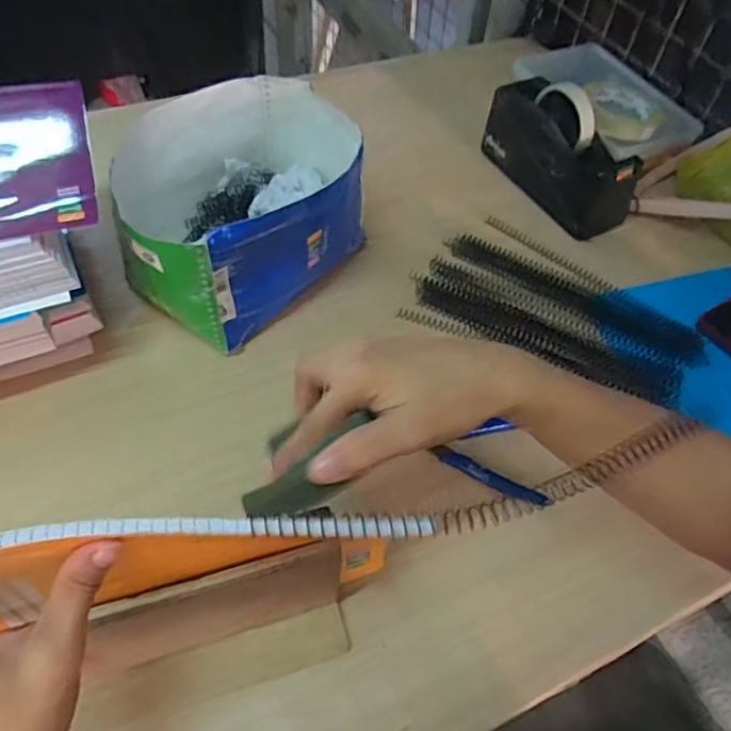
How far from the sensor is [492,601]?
0.50 meters

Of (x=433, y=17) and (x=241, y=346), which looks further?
(x=433, y=17)

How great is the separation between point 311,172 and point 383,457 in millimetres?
495

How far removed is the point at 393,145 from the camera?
78.8cm

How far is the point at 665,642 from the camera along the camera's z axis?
1274 millimetres

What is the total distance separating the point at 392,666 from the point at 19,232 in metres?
0.43

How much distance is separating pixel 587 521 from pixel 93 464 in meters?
0.45

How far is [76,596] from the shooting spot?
0.27 metres

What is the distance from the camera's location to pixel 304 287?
0.63 metres

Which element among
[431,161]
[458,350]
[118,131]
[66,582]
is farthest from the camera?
[431,161]

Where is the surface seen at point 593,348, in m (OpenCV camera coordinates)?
(0.242, -0.018, 0.633)

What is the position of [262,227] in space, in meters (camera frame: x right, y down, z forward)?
(-0.089, -0.119, 0.511)

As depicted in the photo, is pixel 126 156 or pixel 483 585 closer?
pixel 483 585

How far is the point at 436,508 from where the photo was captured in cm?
52.0

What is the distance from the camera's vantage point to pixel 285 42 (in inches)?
90.69

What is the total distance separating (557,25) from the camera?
1.09 metres

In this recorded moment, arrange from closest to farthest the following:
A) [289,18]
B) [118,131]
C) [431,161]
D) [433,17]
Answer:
[118,131], [431,161], [433,17], [289,18]

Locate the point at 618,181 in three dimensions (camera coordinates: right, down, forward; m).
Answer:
(0.296, -0.215, 0.696)

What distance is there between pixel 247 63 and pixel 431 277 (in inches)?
93.88

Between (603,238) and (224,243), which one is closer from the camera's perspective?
(224,243)

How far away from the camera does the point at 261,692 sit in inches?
16.93

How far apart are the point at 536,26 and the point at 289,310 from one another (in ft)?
2.84

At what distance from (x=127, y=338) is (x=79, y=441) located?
11.4cm
